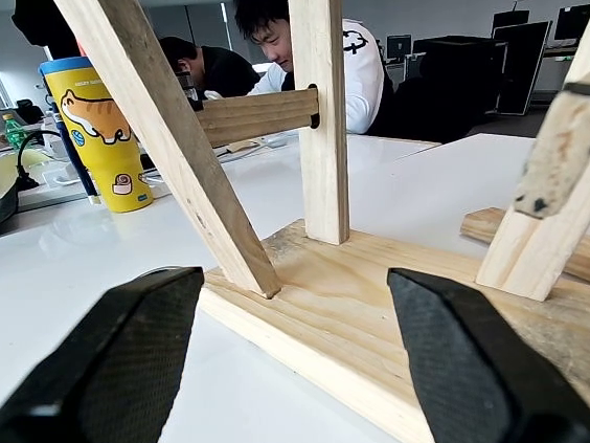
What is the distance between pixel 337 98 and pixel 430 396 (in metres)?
0.218

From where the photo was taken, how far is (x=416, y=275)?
0.278ft

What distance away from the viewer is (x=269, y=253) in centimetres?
26.2

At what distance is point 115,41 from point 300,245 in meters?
0.179

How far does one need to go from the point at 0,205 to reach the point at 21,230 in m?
0.110

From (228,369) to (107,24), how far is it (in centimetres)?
17.8

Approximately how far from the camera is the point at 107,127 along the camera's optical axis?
453 millimetres

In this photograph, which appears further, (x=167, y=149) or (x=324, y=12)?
(x=324, y=12)

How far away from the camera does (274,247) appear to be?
271mm

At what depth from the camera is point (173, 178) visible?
0.175 metres

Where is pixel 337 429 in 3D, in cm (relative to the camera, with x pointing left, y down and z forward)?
(-2.0, 9.9, 14.2)

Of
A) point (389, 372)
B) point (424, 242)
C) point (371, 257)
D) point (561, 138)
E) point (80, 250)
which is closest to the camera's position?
point (561, 138)

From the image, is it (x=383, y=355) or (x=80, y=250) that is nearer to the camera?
(x=383, y=355)

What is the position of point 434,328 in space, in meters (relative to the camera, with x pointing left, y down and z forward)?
(-0.031, 0.024, 0.069)

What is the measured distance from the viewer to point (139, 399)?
0.198ft

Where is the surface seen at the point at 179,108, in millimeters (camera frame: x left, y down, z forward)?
(54, -53, 155)

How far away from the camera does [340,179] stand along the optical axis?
25.5 cm

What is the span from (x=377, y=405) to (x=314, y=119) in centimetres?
19.4

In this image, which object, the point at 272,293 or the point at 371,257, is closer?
the point at 272,293

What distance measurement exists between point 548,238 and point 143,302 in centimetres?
19.4

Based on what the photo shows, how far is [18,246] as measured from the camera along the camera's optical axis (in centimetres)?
41.9

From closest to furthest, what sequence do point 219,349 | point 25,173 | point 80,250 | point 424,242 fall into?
point 219,349
point 424,242
point 80,250
point 25,173

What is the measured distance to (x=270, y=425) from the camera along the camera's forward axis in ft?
0.484
